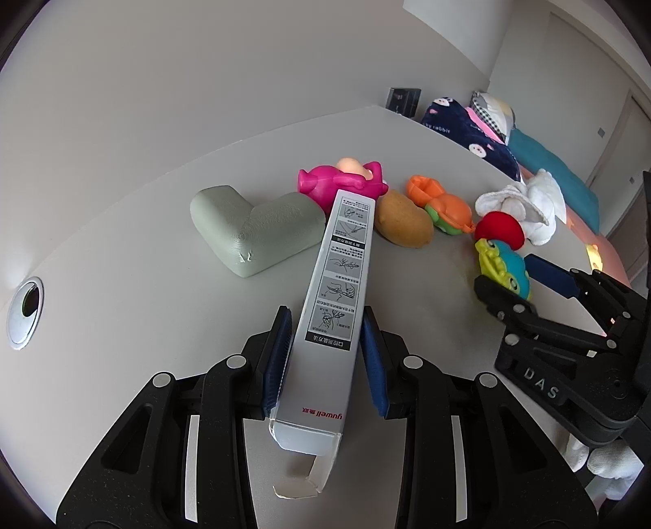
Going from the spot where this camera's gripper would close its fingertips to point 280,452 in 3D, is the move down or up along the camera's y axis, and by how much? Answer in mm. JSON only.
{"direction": "down", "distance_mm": 52}

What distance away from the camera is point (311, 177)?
16.1 centimetres

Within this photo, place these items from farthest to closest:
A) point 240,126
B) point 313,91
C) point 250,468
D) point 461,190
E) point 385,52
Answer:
point 385,52
point 313,91
point 461,190
point 240,126
point 250,468

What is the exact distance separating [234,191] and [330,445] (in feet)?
0.459

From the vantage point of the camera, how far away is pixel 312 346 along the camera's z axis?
3.76 inches

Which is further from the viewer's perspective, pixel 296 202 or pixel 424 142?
pixel 424 142

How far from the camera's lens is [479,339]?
13.8 centimetres

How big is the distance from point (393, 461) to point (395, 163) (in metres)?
0.271

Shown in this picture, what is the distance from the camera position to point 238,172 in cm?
20.5

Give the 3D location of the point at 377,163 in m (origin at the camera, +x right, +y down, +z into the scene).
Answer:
(0.037, -0.070, 0.173)

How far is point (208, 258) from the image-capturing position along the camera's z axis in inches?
5.71

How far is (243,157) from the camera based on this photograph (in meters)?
0.222

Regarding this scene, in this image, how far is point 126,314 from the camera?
0.361 ft

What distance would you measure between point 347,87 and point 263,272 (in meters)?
0.332

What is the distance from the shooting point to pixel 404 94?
0.459 m

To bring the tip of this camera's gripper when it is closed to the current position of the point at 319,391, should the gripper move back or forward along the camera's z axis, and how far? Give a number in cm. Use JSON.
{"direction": "back", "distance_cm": 4.6}

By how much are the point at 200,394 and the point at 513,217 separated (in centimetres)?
22.8

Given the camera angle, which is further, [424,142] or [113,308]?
[424,142]

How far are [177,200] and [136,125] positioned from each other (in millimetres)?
79

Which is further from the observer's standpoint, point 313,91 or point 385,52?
point 385,52

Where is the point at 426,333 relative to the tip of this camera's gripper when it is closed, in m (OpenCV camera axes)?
(0.059, 0.009, 0.006)

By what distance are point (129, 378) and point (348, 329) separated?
11.7cm

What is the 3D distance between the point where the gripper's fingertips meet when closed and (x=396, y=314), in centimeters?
4.2

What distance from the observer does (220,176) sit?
0.198 m

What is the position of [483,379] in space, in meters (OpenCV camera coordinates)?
(0.051, 0.039, 0.063)

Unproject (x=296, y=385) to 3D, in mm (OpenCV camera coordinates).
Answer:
(-11, 47, 85)

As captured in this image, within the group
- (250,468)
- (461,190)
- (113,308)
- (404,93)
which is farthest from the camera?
(404,93)
